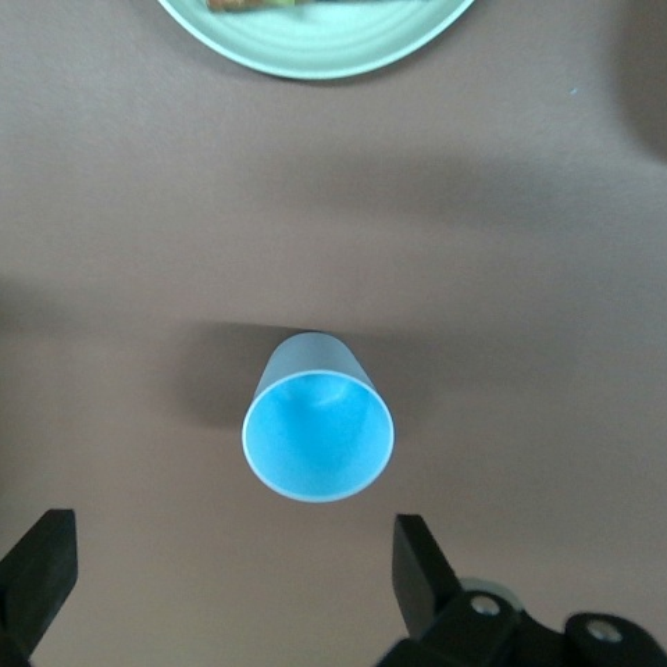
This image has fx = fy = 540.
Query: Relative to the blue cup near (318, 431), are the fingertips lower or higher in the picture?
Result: lower
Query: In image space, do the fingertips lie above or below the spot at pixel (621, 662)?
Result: above
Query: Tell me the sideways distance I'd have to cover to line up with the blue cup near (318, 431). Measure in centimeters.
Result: right by 4.1
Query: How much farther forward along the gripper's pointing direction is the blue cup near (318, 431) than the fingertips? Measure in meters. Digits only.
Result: 0.175
